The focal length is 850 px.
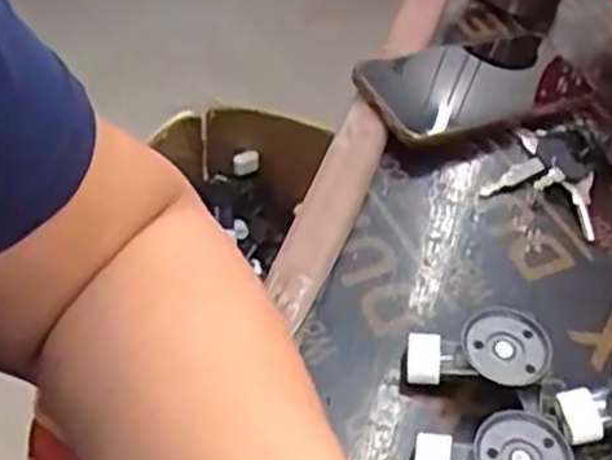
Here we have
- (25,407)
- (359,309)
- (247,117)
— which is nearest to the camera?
(359,309)

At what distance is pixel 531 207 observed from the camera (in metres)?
0.506

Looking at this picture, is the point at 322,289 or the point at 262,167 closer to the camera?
the point at 322,289

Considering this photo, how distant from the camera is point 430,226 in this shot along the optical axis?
0.487m

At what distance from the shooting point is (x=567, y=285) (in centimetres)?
46.3

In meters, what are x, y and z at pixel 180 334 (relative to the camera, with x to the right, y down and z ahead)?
(-0.048, 0.040, 0.334)

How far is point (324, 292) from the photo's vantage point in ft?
1.479

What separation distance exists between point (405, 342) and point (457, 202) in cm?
11.3

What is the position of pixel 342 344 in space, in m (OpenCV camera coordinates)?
(0.018, 0.057, 0.429)

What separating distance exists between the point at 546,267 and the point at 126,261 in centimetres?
23.8

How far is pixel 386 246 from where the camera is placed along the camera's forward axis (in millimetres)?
473

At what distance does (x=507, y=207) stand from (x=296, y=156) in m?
0.346

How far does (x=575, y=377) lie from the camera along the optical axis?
1.381ft

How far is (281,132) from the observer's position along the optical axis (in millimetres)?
813

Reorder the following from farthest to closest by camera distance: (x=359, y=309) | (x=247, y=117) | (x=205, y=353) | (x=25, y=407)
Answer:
(x=247, y=117) → (x=25, y=407) → (x=359, y=309) → (x=205, y=353)

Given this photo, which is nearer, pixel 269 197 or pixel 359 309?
pixel 359 309

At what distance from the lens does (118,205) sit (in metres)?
0.378

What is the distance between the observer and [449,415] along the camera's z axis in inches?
15.95

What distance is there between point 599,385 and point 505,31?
310mm

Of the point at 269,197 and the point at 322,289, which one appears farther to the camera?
the point at 269,197

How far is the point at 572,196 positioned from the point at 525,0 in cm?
23.4

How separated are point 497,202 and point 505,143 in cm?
6.1

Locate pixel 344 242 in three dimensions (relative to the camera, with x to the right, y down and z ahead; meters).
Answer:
(0.022, 0.007, 0.478)
